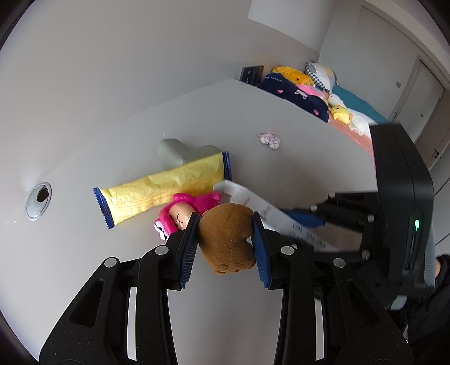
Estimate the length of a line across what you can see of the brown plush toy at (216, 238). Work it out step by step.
Real size ≈ 3.0 cm
Edges: (198, 240), (249, 237)
Size in the image = √((249 - 198)² + (240 - 237)²) = 51 px
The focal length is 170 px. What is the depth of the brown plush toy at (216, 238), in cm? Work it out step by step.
Distance = focal length × real size / size in the image = 170 × 3.0 / 51 = 10.0 cm
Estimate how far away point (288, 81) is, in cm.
55.6
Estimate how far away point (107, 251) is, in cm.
13.1
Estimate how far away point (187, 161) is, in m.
0.18
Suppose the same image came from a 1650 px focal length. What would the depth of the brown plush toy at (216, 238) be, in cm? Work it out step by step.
Distance = focal length × real size / size in the image = 1650 × 3.0 / 51 = 97.1 cm
